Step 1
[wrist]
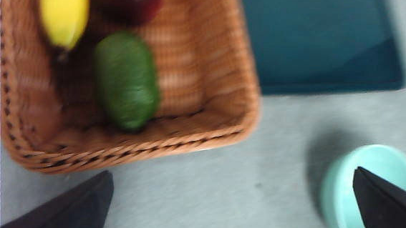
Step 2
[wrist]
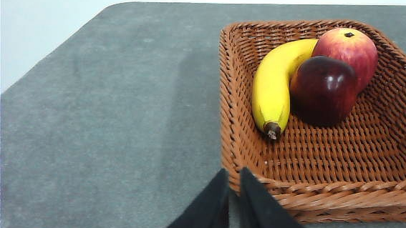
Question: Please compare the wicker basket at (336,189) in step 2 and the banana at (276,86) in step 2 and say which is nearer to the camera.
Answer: The wicker basket.

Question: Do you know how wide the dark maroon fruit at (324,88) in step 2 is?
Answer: Around 6.2 centimetres.

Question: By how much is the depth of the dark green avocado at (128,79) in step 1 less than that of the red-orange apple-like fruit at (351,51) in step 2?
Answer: 6.6 centimetres.

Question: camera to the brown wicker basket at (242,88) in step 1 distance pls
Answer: Around 29.5 centimetres.

